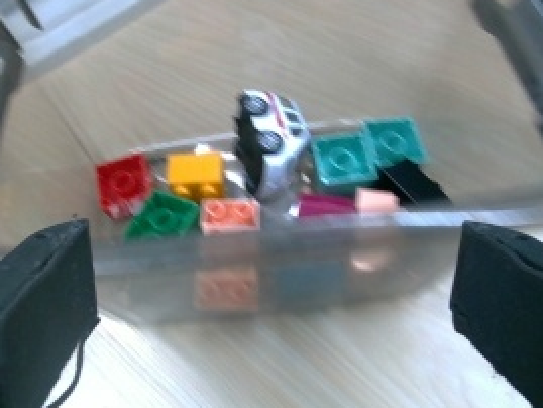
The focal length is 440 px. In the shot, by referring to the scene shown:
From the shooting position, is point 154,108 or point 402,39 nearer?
point 154,108

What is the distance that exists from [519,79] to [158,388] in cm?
22.3

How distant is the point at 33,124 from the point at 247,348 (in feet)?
0.53

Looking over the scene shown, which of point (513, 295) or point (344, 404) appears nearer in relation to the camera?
point (513, 295)

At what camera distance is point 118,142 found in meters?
0.31

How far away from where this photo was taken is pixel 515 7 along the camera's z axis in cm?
18.8

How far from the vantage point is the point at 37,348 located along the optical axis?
6.7 cm

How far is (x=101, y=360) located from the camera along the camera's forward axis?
23.4cm

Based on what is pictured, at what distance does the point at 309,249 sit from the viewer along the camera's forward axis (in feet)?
0.42

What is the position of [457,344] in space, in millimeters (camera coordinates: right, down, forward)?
(97, 74, 239)

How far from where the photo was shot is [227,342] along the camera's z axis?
0.24m

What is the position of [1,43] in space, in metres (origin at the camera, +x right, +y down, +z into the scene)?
(-0.124, -0.073, 0.190)

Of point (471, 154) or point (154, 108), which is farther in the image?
point (154, 108)

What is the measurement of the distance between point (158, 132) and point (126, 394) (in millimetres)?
177

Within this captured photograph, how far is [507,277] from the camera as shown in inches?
3.28

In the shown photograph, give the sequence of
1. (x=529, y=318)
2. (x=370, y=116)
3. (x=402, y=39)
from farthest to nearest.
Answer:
(x=402, y=39) > (x=370, y=116) > (x=529, y=318)

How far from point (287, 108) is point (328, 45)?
111 mm

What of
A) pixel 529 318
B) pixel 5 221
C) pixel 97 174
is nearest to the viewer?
pixel 529 318

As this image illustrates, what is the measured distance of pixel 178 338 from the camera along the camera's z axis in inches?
9.47

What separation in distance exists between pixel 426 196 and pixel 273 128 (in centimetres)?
9.2

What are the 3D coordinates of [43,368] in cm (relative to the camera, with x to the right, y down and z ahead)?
(-3.8, 2.7, 6.9)

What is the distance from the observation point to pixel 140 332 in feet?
0.80

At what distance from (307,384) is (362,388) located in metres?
0.03
